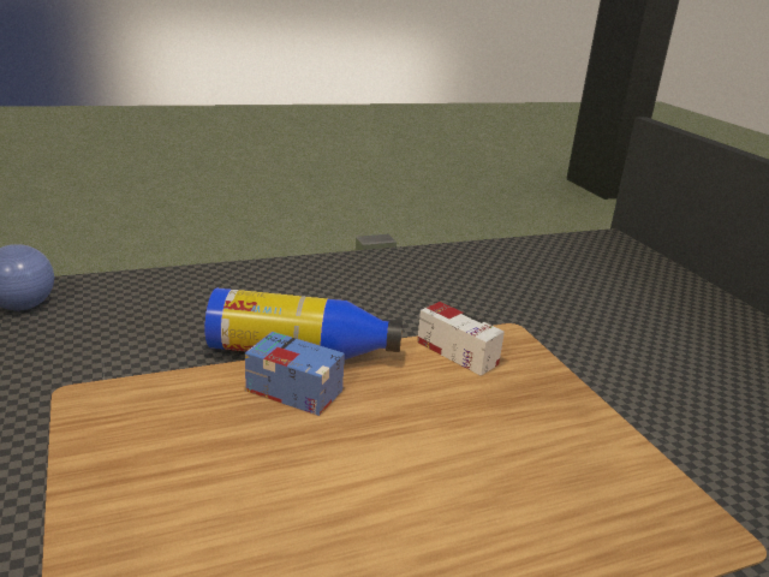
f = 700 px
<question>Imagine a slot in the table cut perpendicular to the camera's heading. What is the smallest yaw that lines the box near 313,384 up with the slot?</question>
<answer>24°.</answer>
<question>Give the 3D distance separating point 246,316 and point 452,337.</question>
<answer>7.6 inches.</answer>
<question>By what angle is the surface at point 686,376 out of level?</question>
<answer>0°.</answer>
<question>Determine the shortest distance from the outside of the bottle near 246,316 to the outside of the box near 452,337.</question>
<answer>1.2 inches.</answer>
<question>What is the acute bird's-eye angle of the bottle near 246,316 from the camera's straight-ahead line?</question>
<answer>87°.</answer>
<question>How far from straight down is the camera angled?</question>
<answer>64°.</answer>
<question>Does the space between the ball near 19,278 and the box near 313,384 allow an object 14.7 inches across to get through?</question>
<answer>No.</answer>
